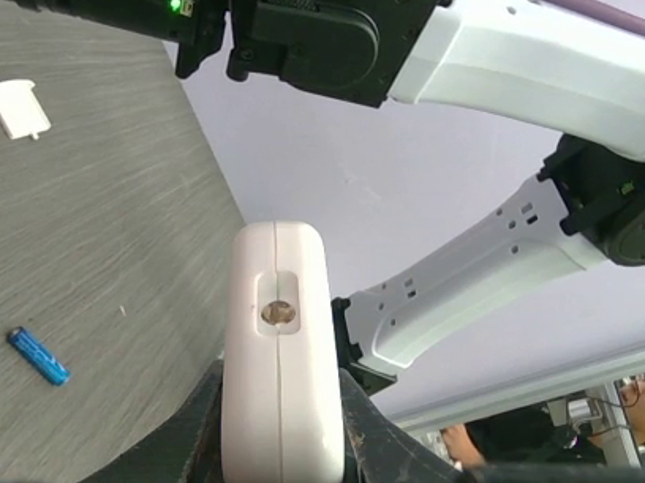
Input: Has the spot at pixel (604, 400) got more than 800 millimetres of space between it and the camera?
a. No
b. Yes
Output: b
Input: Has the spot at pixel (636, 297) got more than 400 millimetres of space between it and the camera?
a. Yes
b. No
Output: a
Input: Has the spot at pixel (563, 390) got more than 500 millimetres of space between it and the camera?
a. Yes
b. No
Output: a
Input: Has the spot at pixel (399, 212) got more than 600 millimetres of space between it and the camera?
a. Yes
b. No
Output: a
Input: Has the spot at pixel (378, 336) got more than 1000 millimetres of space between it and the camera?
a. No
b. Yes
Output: a
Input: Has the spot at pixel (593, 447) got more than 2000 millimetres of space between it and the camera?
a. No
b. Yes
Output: a
